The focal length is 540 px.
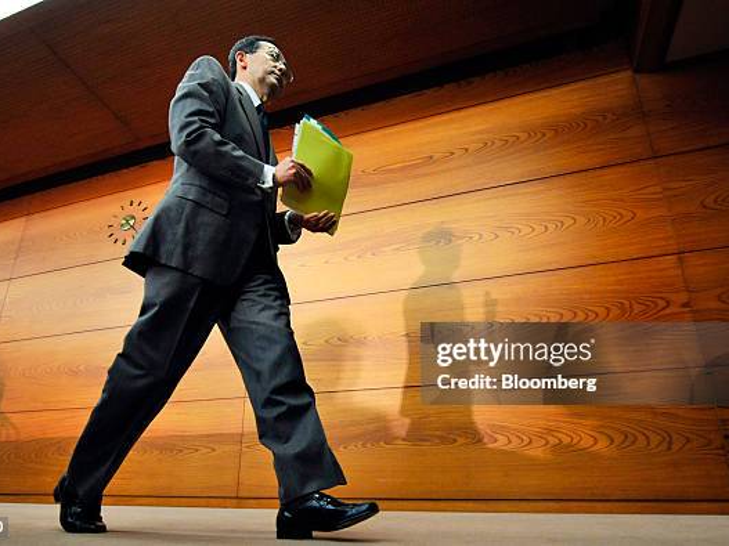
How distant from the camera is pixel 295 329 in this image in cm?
198

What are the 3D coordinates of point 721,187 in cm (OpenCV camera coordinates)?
(111, -27, 172)

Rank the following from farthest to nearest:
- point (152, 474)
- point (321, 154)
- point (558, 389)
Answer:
point (152, 474) > point (558, 389) > point (321, 154)

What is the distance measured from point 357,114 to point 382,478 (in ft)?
4.86

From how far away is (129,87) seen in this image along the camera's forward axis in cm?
226

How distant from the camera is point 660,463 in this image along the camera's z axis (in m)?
1.48

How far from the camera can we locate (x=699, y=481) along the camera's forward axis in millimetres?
1444

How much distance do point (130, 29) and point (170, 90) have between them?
318 millimetres

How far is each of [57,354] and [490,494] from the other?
6.12 feet

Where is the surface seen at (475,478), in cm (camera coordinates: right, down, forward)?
(32, 61, 159)

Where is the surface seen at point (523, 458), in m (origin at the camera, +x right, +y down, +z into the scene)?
(0.46, 0.54, 1.57)

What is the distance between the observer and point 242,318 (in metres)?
1.05

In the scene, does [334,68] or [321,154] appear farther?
[334,68]

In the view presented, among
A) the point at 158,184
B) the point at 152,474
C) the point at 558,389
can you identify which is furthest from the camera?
the point at 158,184

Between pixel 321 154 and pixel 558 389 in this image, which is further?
pixel 558 389

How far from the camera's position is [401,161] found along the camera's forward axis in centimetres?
214

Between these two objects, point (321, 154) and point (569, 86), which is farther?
point (569, 86)

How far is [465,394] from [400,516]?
44 cm

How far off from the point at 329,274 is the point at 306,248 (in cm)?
17

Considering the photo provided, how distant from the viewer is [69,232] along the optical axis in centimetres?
259

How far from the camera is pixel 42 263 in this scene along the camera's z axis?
2.58 meters

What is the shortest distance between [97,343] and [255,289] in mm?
1489

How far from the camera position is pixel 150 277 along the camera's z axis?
40.5 inches
